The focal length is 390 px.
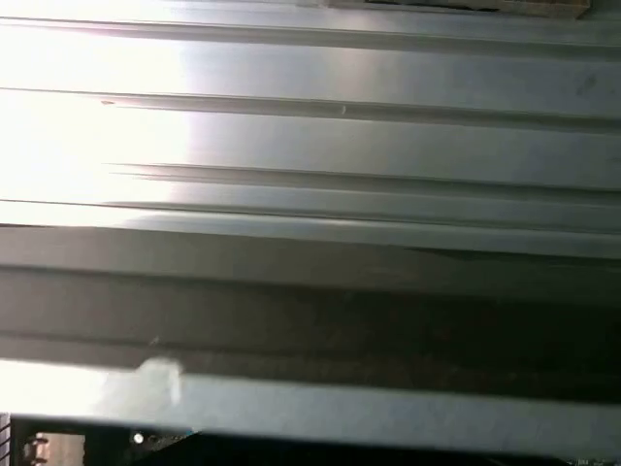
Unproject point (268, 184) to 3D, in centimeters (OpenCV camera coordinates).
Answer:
(-2.5, -3.1, 22.6)

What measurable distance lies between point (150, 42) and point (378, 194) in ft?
0.51

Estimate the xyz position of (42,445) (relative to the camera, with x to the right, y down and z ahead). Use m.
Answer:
(-0.120, 0.093, 0.171)

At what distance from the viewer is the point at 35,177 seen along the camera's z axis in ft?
0.73

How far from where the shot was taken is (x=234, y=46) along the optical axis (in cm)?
21.6

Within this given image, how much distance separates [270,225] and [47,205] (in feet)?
0.43

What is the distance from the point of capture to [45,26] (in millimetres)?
213

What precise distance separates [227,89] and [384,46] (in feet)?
0.30

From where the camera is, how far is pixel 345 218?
22.9cm

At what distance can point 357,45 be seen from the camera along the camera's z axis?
21.4 centimetres

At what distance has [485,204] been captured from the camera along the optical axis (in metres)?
0.23

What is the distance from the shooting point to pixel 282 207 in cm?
22.8

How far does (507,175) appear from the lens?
222mm

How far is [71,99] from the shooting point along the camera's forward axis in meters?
0.22

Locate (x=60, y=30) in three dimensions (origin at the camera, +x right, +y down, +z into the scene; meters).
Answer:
(-0.141, -0.117, 0.214)

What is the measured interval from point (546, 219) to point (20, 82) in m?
0.31

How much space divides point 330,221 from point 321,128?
0.178 ft

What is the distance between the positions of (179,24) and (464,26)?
160 mm
